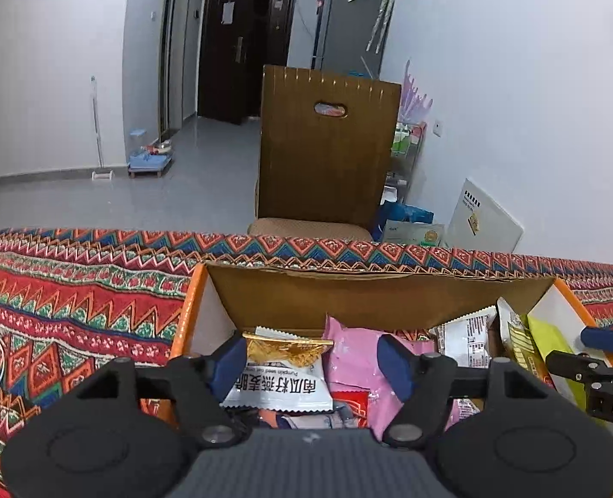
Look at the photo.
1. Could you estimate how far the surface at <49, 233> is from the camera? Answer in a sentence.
The distance from the camera to the surface at <49, 233> is 32.2 centimetres.
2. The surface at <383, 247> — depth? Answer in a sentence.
The depth of the surface at <383, 247> is 37.8 centimetres.
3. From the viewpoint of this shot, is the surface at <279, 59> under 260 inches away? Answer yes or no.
yes
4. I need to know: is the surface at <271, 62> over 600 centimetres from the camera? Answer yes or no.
no
